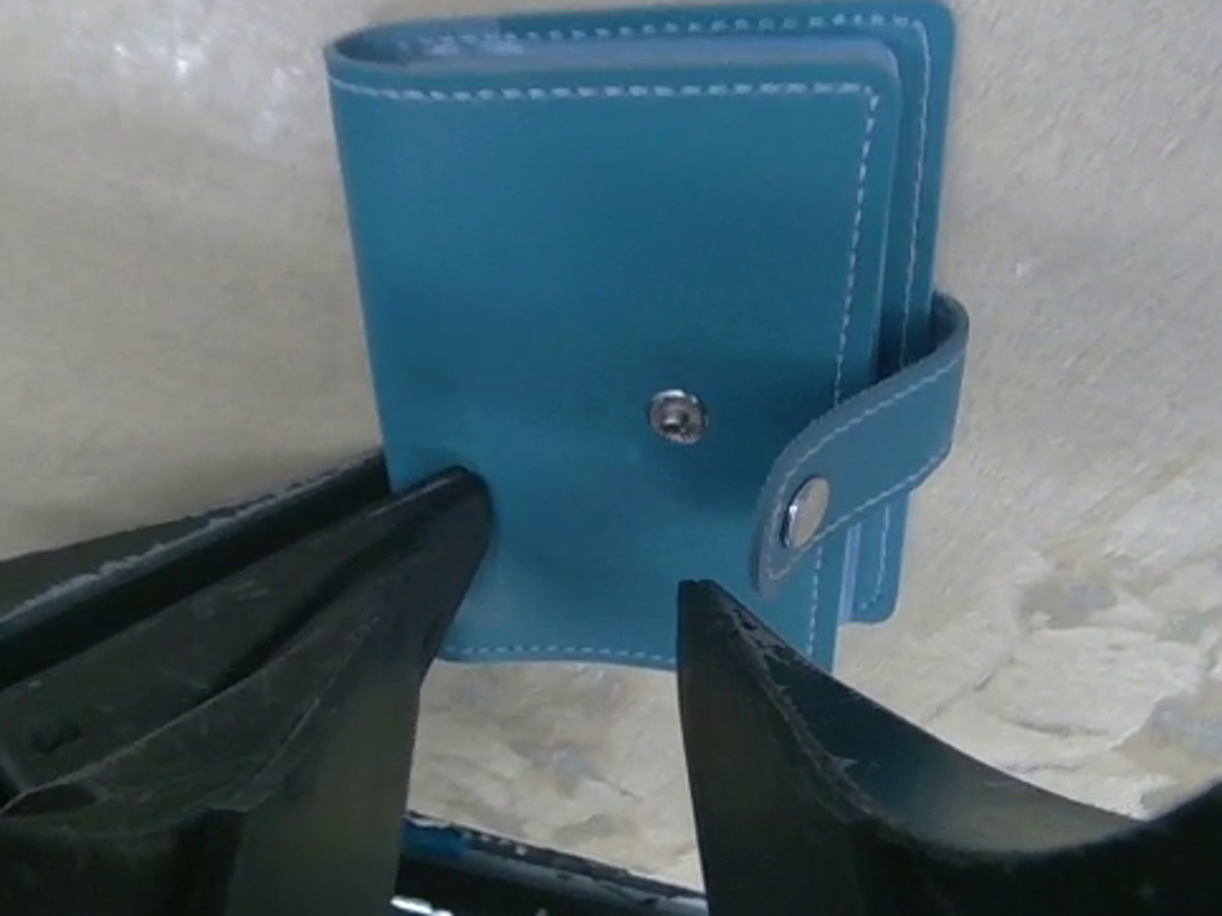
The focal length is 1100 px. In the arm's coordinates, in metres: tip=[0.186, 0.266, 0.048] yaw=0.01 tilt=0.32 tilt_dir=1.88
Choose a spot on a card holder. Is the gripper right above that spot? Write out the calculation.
Card holder: pixel (664, 330)
Where the gripper would land: (567, 500)
Error right in the image ≈ 0.014 m
Error up in the image ≈ 0.032 m
Image right, in the arm's axes = (cos(yaw), sin(yaw)) = (cos(0.01), sin(0.01)) = (1.000, 0.010)
Image up, in the arm's axes = (-sin(yaw), cos(yaw)) = (-0.010, 1.000)
Move = error right * image right + error up * image up = 0.014 * (1.000, 0.010) + 0.032 * (-0.010, 1.000) = (0.014, 0.032) m
Goal = tip + move = (0.186, 0.266) + (0.014, 0.032) = (0.200, 0.298) m
Distance to move = sqrt(0.014^2 + 0.032^2) = 0.035 m
Lined up (within 0.02 m)? 0.035 >= 0.02, so no
